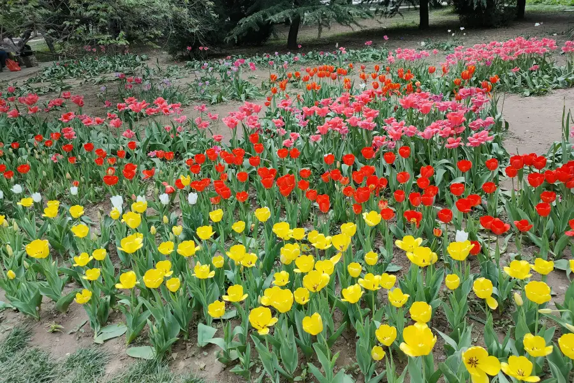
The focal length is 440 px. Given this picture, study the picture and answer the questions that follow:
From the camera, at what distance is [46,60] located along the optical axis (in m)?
16.0

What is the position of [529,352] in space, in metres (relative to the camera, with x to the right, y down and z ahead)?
(0.79, 0.52, 1.42)

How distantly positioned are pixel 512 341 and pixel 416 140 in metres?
2.41

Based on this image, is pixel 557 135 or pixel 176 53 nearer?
pixel 557 135

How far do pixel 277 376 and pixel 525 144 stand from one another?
3.90 meters

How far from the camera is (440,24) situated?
1670cm

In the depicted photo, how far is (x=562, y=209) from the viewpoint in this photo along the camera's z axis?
2.71 metres

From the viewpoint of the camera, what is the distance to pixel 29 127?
217 inches

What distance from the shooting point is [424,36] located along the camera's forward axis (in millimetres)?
14008

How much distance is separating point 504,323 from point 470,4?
1481cm

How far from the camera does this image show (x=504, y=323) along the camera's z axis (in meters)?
2.17

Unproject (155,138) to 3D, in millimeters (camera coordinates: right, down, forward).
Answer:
(-1491, -598, 4980)

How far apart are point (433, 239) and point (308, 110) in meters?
1.83

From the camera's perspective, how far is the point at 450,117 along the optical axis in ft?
11.4

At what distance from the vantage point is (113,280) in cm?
248

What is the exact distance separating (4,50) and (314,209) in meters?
14.4

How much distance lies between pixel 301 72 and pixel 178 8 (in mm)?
4078

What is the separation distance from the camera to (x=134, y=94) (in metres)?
8.20

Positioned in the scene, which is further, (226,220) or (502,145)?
(502,145)

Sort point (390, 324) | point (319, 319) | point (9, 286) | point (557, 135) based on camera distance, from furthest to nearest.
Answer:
1. point (557, 135)
2. point (9, 286)
3. point (390, 324)
4. point (319, 319)

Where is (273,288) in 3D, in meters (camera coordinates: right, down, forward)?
(-0.05, 0.39, 1.74)

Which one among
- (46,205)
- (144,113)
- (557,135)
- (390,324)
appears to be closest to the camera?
(390,324)

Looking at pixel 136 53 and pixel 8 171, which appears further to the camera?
pixel 136 53
